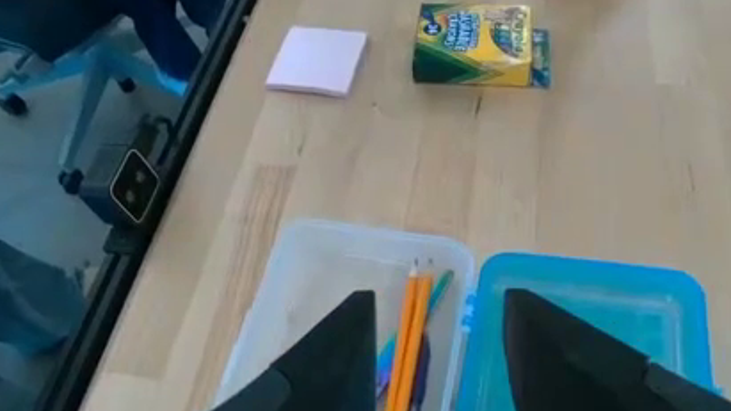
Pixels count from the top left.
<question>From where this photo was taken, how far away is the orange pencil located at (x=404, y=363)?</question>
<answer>35.5 centimetres</answer>
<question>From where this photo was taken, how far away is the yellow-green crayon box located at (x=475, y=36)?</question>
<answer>49.9 centimetres</answer>
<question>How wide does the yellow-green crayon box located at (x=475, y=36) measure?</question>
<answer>9.7 centimetres</answer>
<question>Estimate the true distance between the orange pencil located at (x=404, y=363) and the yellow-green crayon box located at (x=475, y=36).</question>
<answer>29.4 centimetres</answer>
